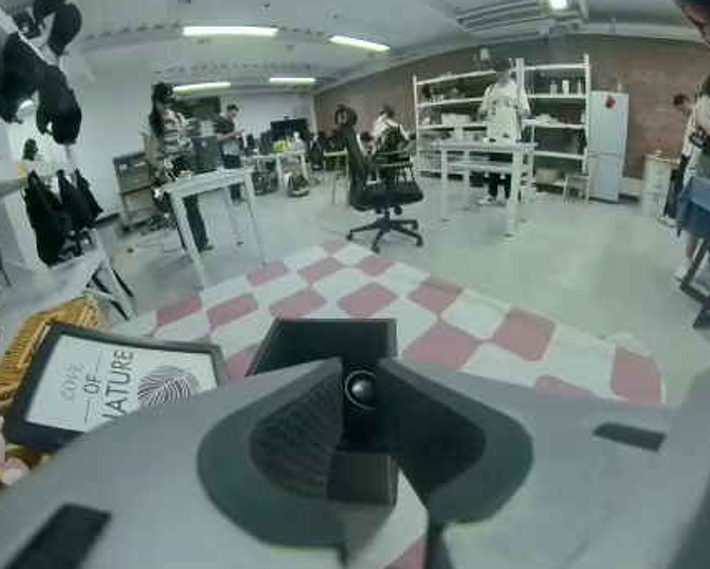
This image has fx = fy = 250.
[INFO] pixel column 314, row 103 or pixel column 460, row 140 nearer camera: pixel column 460, row 140
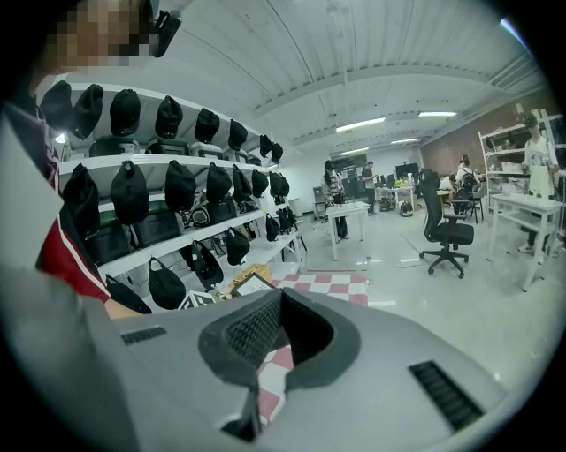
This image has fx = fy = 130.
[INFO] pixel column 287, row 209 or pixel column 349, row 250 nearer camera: pixel column 287, row 209
